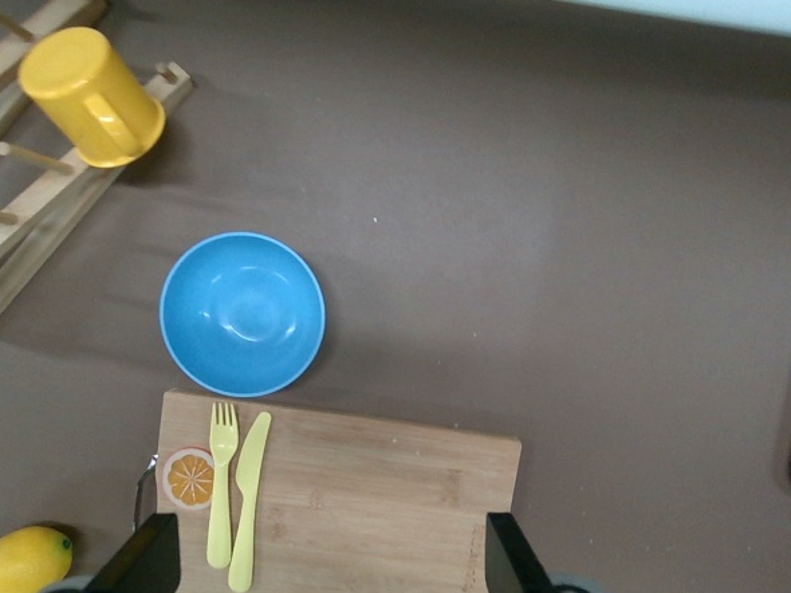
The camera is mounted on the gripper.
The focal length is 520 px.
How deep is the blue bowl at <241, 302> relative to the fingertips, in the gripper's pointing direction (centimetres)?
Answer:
Approx. 30.1 centimetres.
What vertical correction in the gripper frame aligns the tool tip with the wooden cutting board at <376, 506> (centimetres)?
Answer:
Down by 12.9 centimetres.
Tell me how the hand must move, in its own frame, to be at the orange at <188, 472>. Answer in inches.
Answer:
Left by 6.0 inches; down by 3.8 inches; forward by 11.8 inches.
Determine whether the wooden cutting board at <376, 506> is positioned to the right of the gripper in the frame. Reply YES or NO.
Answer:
YES.
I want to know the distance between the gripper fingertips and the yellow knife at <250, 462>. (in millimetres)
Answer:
Approx. 327 millimetres.
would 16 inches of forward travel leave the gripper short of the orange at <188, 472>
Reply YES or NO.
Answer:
NO.
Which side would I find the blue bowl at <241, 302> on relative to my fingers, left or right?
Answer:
Left.
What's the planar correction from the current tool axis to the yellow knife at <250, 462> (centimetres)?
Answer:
Left by 9.6 centimetres; down by 8.6 centimetres.
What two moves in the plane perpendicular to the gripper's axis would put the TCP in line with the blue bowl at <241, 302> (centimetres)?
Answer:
Left by 10.0 centimetres; up by 5.9 centimetres.
